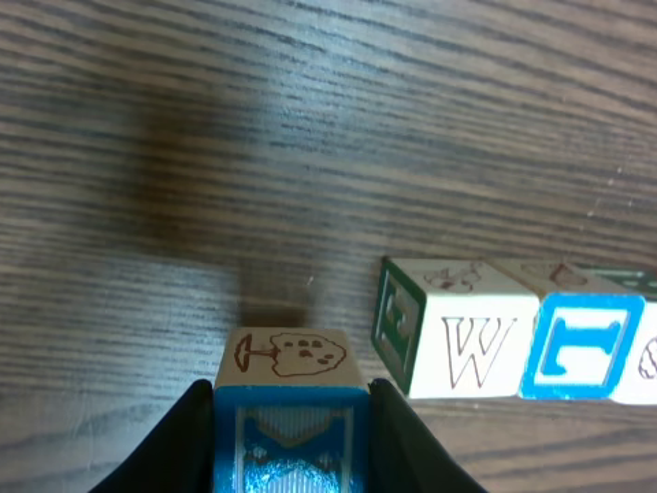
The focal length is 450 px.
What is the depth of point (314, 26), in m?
0.112
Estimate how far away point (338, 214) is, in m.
0.127
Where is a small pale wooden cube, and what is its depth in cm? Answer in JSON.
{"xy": [455, 312], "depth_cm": 10.7}
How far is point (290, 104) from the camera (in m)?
0.116
